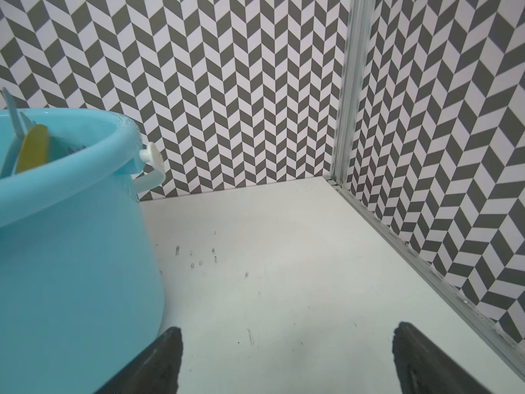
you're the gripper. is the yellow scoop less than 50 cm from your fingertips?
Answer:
yes
